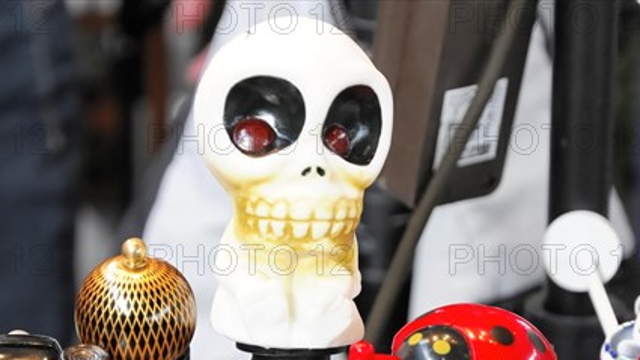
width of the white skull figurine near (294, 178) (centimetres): 5.8
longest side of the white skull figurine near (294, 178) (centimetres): 11.9
